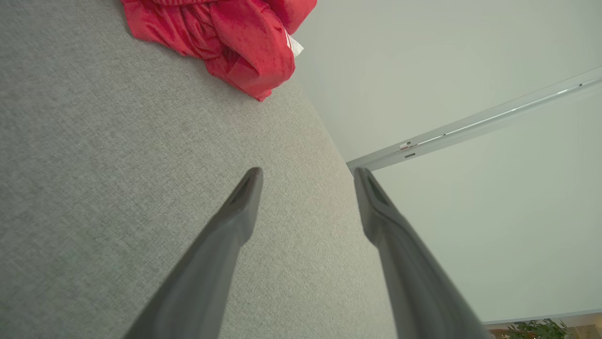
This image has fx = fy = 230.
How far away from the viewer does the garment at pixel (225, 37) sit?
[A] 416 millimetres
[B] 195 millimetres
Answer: B
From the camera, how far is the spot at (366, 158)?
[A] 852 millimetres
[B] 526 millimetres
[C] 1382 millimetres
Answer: A
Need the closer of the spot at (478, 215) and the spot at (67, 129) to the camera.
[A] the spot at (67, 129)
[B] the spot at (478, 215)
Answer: A
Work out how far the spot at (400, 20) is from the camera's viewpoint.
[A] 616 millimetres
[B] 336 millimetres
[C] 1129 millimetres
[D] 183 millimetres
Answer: A
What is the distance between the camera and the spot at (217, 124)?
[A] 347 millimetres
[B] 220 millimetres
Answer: B
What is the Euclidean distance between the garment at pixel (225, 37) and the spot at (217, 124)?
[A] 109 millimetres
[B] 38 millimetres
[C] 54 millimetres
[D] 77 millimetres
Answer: D
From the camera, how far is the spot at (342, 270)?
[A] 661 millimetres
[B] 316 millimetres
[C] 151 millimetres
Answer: B
